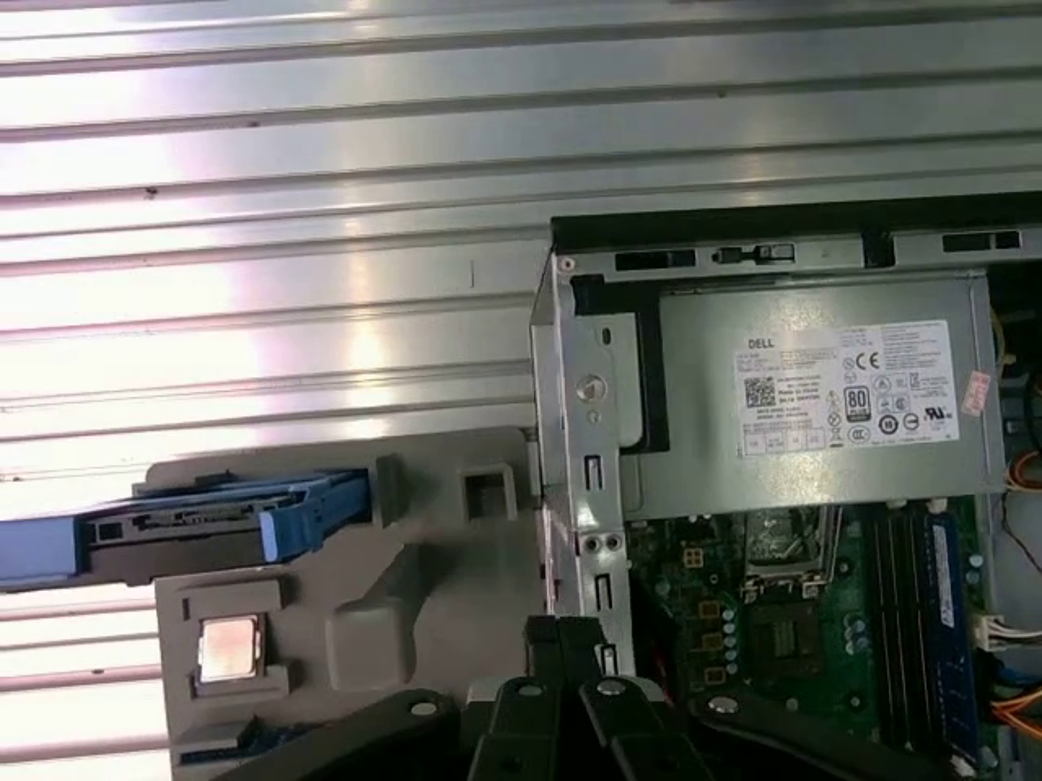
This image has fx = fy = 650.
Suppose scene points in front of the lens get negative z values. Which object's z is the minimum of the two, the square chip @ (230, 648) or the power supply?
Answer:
the square chip
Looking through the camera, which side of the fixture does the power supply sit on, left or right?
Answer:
right
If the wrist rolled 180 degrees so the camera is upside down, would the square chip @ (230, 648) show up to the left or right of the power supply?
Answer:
right
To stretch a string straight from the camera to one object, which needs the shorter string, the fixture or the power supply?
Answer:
the power supply
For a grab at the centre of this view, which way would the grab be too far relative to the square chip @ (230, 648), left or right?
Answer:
right
